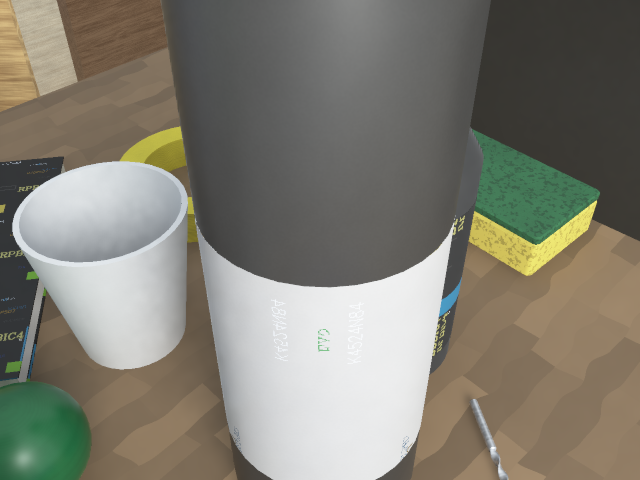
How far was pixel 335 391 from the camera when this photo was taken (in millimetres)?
225

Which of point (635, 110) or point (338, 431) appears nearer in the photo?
point (338, 431)

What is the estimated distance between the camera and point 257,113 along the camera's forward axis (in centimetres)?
16.0

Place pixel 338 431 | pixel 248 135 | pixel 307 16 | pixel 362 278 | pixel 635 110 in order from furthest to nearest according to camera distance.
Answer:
pixel 635 110 > pixel 338 431 > pixel 362 278 > pixel 248 135 > pixel 307 16

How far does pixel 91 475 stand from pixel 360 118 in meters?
0.243

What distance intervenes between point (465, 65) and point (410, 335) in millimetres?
94

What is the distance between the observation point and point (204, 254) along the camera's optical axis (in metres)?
0.217

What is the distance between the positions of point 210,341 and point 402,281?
8.05 inches

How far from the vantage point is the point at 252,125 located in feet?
0.534

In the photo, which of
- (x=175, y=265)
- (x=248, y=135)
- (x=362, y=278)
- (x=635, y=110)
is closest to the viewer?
(x=248, y=135)

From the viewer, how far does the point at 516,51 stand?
2.355 ft

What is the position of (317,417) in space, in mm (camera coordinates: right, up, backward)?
(-1, -63, -235)

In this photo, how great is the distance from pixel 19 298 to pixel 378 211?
0.282m

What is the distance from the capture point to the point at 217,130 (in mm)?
170

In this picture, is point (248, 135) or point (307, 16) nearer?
point (307, 16)

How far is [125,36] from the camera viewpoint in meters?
1.993

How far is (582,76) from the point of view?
26.74 inches

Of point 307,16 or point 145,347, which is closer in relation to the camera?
point 307,16

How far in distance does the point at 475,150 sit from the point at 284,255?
13.4 centimetres

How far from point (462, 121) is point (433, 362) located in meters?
0.202

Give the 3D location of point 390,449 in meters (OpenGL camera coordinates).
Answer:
(0.028, -0.083, -0.264)

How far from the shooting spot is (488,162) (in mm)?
458

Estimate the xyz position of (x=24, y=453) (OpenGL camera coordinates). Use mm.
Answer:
(-120, -87, -271)
